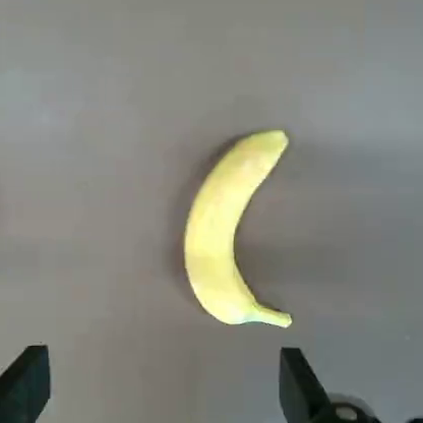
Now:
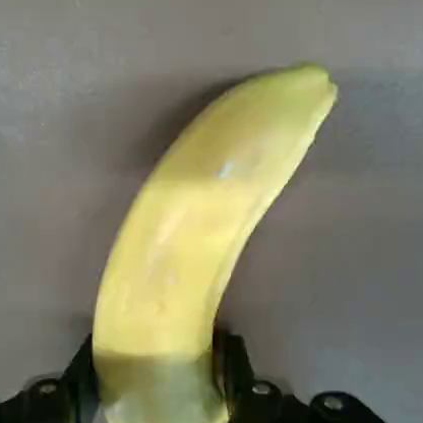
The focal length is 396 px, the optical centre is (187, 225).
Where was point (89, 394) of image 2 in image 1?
on the gripper
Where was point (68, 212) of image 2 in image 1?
[177, 177]
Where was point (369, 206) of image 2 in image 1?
[307, 179]
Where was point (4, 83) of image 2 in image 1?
[157, 122]
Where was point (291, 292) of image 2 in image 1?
[273, 217]
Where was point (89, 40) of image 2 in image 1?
[193, 106]
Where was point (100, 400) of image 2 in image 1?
on the gripper
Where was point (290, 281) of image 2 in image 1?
[272, 212]
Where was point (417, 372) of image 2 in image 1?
[331, 259]
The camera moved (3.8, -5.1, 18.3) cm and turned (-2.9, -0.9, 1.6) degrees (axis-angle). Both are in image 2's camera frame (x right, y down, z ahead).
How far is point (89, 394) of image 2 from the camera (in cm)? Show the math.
Match in image 1: it moves with the camera, so can't triangulate
Depth by eye ≈ 12.3 cm
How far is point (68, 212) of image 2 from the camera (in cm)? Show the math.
Match in image 1: (177, 177)
Lens distortion: small
With the camera's turn undone = (177, 177) rotated by (2.9, 0.9, -1.6) degrees = (182, 157)
Disparity in x = 182 − 68 = 114 px
Pixels from centre = 182 − 187 = -5 px
Depth = (focal length × move right − pixels from centre × move ahead) ÷ disparity = (396 × 3.8 − (-5) × 18.3) ÷ 114 = (1504.8 − (-91.5)) ÷ 114 = 1596.3 ÷ 114 = 14.0 cm
